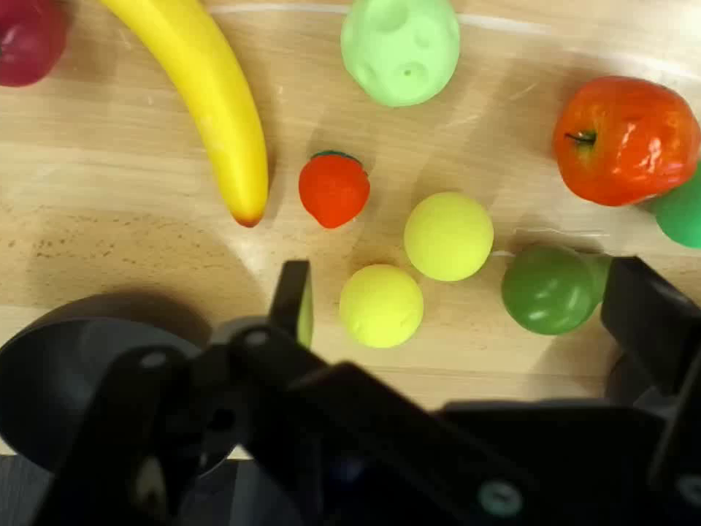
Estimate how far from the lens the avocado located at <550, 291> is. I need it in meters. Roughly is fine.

Approx. 0.36 m

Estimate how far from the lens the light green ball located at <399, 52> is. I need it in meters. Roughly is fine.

Approx. 0.28 m

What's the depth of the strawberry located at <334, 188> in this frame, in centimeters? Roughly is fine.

Approx. 32 cm

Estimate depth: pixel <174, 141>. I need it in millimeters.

Approx. 346 mm

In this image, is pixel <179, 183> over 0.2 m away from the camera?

Yes

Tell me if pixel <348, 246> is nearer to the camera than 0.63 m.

Yes

